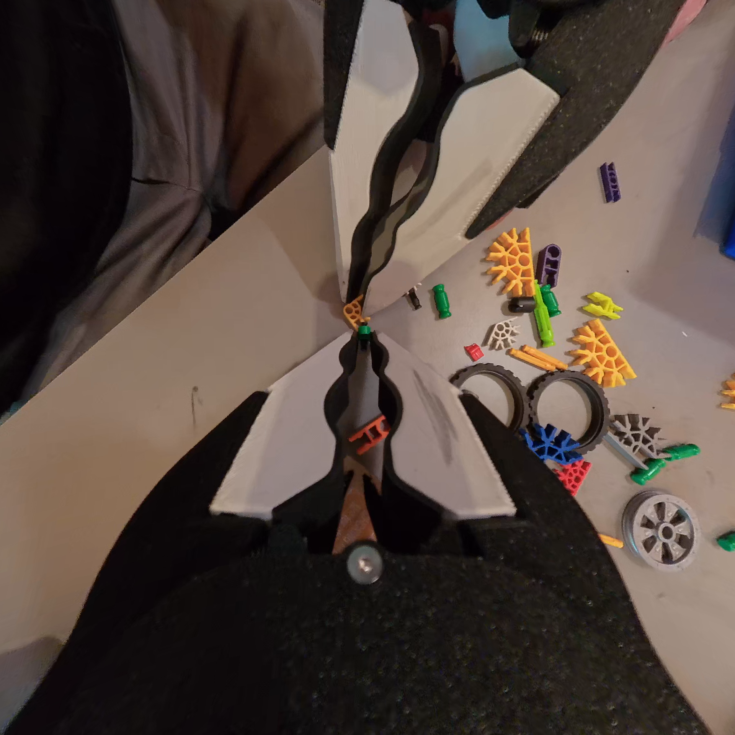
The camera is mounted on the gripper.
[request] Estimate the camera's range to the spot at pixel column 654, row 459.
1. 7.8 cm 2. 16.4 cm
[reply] 2.
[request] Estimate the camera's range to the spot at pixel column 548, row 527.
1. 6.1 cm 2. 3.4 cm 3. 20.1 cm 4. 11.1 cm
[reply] 1.
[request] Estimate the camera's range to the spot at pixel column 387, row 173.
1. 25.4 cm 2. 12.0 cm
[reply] 2.
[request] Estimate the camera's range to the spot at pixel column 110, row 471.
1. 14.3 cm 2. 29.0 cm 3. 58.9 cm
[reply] 1.
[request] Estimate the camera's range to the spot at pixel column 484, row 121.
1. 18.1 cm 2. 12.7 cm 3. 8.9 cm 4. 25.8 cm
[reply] 3.
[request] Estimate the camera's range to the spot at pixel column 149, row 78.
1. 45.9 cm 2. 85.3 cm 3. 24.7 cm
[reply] 3.
